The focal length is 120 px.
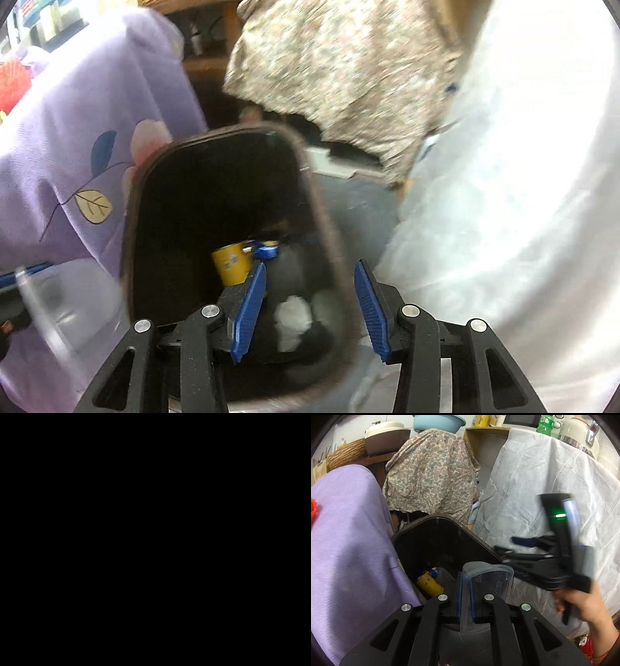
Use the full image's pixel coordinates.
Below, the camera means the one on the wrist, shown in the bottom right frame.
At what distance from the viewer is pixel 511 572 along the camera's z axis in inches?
5.00

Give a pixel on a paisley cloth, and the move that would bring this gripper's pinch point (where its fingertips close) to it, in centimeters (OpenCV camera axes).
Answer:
[431, 477], offset (-19.0, -40.2, 41.9)

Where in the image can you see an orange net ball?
(314, 508)

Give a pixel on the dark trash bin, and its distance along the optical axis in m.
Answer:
(446, 538), 0.395 m

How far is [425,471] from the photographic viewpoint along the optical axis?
516 mm

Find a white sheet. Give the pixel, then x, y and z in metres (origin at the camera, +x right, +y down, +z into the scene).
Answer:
[543,490], at (0.256, -0.179, 0.304)

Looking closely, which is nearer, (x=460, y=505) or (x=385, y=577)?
(x=385, y=577)

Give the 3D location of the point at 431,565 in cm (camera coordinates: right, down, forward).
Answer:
(-15.1, 9.2, 49.7)

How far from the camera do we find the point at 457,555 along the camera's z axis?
1.352ft

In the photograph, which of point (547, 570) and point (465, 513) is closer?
point (547, 570)

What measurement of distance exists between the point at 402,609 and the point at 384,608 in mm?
67

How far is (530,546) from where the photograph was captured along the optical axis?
195 mm

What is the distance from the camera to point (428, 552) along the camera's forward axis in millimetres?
427

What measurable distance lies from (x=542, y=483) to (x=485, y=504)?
336 mm

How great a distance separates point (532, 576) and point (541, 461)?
39.5cm

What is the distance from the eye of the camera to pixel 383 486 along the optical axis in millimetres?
479

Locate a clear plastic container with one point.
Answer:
[490, 583]

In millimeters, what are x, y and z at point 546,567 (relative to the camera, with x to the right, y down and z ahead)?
(87, 25, 105)

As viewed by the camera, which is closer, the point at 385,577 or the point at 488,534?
the point at 385,577

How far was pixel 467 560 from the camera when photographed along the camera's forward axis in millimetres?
386

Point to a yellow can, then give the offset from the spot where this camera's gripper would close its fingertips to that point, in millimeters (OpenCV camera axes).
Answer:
[430, 585], offset (-137, 120, 288)

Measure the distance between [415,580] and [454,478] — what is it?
0.576 meters

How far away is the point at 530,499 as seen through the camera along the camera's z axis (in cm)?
34.9
